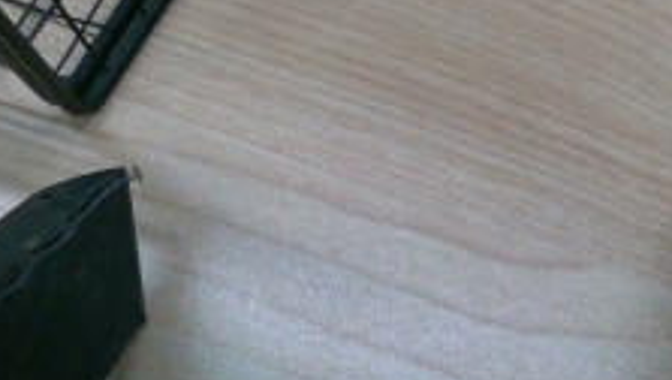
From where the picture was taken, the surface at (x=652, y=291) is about 97 mm away.
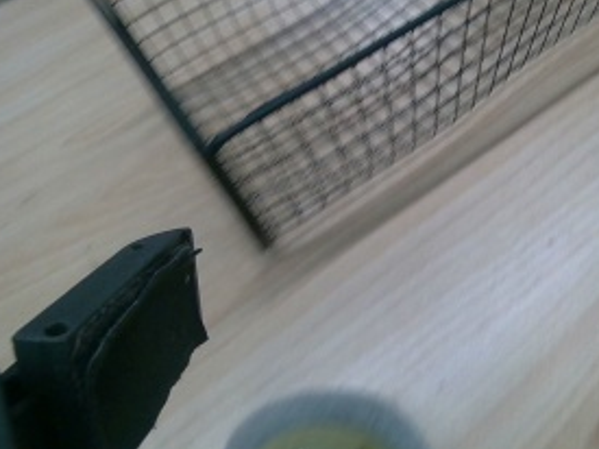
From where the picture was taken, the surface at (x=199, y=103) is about 287 mm away.
